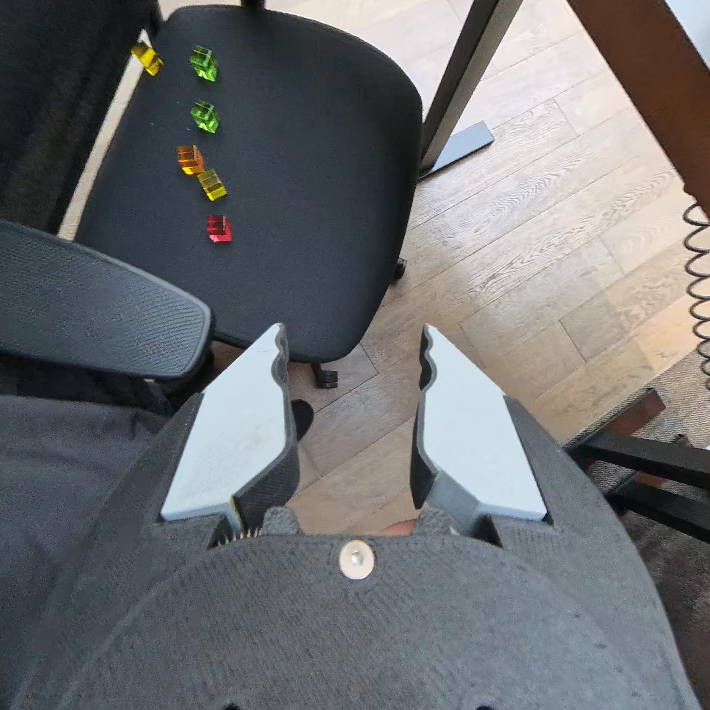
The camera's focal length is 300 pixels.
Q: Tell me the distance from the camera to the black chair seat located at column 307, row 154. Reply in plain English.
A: The black chair seat located at column 307, row 154 has a depth from the camera of 45.5 centimeters.
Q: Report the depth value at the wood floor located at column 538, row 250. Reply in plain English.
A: The camera sees the wood floor located at column 538, row 250 at a depth of 99.2 centimeters.
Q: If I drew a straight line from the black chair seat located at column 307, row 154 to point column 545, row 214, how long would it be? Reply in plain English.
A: The distance from the black chair seat located at column 307, row 154 to point column 545, row 214 is 92.1 centimeters.
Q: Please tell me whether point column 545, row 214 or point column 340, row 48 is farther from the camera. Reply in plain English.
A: Depth comparison of point column 545, row 214 and point column 340, row 48: the farther is point column 545, row 214.
